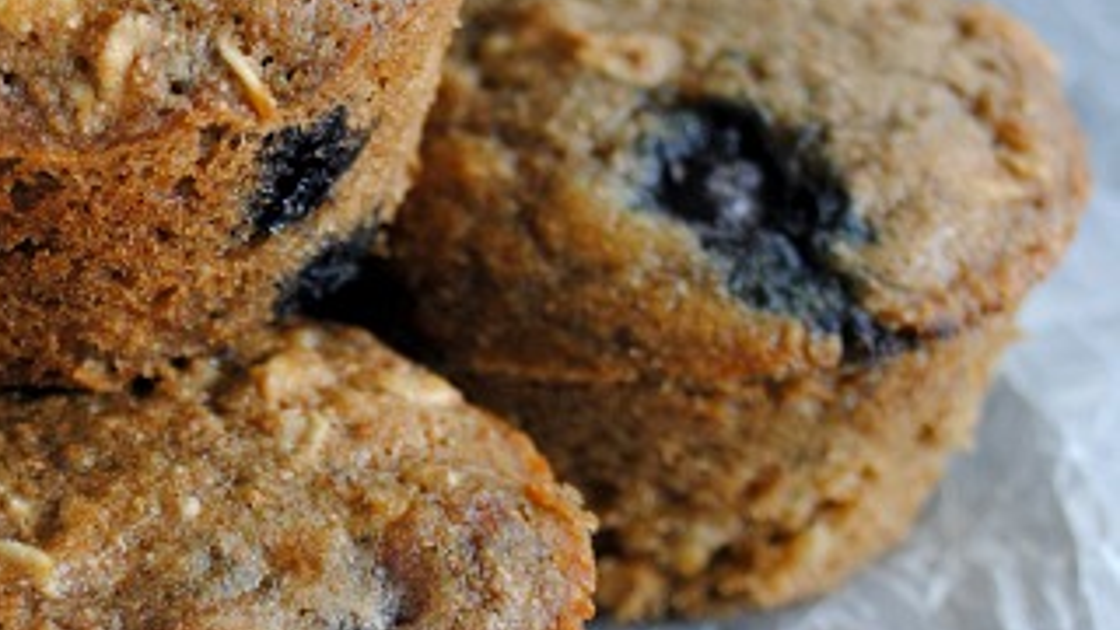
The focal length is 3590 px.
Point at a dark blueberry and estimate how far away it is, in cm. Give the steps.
Position in the image: (764, 215)
Opposite edges: (673, 110), (883, 351)
Size in the image = sqrt((883 - 673)^2 + (351 - 110)^2) = 320 px
Physical size: about 2.8 cm
Distance from the camera = focal length * physical size / size in the image = 3590 * 2.8 / 320 = 31.4 cm
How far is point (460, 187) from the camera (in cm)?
31.1
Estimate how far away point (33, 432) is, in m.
0.28
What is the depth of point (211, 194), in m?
0.28
